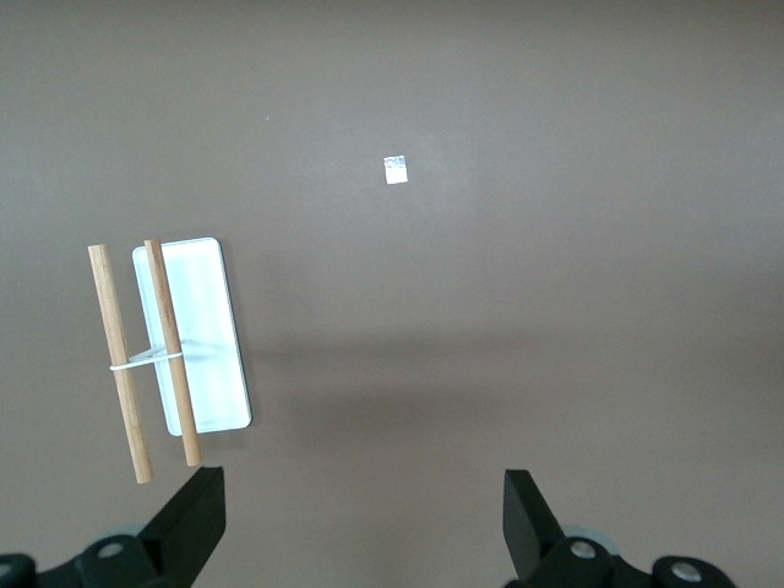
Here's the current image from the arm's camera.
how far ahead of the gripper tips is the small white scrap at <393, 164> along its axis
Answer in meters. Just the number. 0.410
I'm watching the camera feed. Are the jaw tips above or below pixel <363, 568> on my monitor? above
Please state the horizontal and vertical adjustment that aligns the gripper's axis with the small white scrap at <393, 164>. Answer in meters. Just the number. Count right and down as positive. (0.007, -0.185)
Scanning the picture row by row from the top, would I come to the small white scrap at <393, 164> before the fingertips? yes
